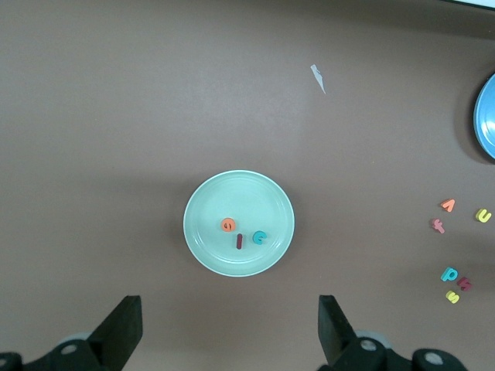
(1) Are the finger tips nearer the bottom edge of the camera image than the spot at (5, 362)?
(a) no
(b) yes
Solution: (a)
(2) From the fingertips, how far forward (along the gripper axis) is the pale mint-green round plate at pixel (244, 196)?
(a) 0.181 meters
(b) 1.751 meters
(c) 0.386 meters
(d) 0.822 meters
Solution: (c)
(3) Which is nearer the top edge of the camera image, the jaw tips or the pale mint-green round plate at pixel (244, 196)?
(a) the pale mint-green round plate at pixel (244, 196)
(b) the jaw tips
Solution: (a)
